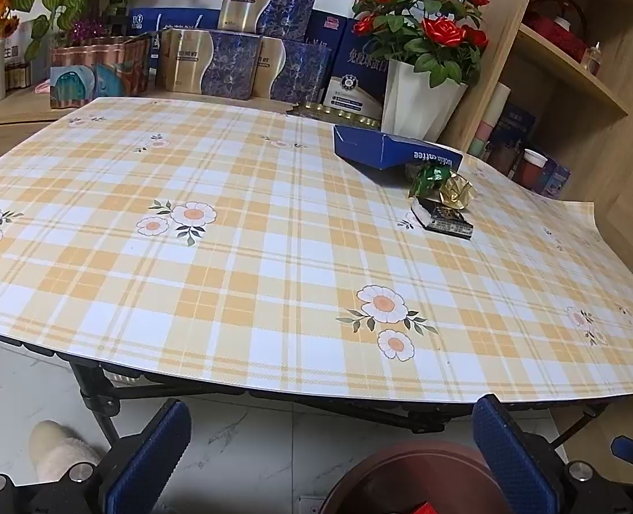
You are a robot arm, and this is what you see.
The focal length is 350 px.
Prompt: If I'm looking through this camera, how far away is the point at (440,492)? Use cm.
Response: 35.2 cm

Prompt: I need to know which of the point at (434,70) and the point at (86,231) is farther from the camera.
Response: the point at (434,70)

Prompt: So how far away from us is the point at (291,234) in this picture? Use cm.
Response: 29.5 cm

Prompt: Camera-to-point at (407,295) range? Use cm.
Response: 26.9 cm

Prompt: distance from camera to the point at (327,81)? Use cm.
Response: 84.7 cm

